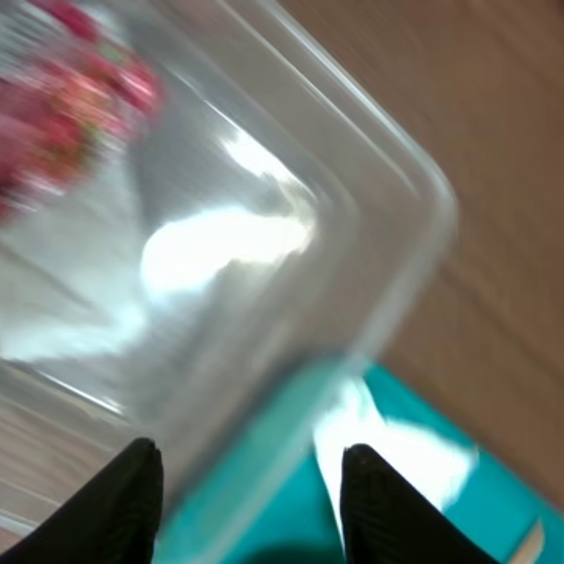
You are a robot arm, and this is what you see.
Q: What's the remaining forward stroke to the teal tray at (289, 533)?
A: 6.0 in
Q: Need the left-right offset of the teal tray wrt the fingertips.
A: Right 0.9 in
Q: Up or down in my own frame, to aim at the teal tray?
A: Down
